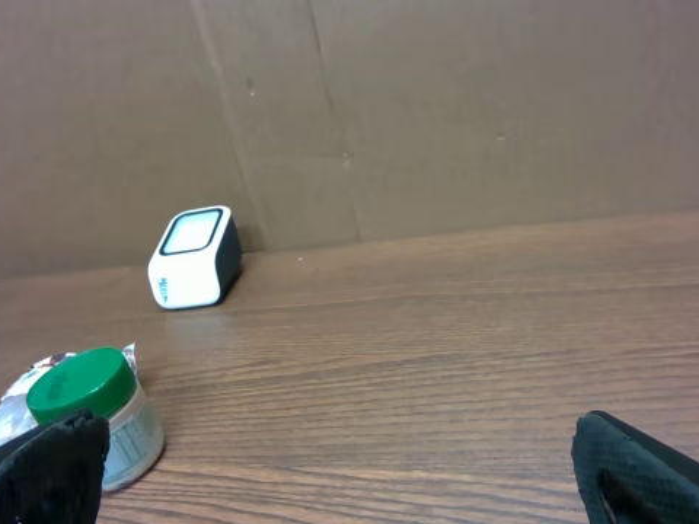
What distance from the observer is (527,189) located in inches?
22.83

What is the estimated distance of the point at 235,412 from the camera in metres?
0.392

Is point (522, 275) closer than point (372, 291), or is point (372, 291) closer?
point (522, 275)

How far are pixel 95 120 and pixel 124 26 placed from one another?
0.475 ft

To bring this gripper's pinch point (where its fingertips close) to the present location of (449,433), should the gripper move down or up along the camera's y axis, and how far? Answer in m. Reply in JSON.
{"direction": "down", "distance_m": 0.084}

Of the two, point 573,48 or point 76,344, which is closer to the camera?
point 573,48

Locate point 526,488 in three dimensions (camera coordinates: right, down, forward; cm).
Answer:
(10.4, 13.3, 27.7)

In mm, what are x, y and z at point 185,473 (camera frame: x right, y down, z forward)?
(-119, 154, 342)

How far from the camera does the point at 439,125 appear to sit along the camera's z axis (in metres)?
0.569

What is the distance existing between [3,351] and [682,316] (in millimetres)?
736

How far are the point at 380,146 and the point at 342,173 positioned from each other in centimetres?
6.3

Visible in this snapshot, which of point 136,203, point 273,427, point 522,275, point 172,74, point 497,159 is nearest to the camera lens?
point 273,427

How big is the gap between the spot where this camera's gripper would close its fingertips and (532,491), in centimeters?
23.1

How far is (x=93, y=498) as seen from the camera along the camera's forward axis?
91 mm

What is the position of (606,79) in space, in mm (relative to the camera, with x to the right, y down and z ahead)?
(279, -198, 506)

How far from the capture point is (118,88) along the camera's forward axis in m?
0.641

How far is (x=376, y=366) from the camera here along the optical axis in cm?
40.9

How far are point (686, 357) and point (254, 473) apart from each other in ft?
1.058

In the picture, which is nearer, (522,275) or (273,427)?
(273,427)

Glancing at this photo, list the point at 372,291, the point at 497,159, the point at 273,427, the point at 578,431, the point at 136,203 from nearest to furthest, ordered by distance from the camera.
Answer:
the point at 578,431, the point at 273,427, the point at 372,291, the point at 497,159, the point at 136,203

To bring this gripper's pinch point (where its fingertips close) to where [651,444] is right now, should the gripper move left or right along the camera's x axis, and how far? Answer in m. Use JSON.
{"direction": "right", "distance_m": 0.049}

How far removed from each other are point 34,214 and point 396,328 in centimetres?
68.0

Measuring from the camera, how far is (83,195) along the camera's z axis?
2.435 ft

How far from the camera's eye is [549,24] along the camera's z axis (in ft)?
1.622

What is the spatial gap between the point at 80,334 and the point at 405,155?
0.461 m

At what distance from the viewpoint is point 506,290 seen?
47.1 centimetres

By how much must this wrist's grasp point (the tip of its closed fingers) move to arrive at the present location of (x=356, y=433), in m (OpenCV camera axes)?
(0.005, 0.090, 0.249)
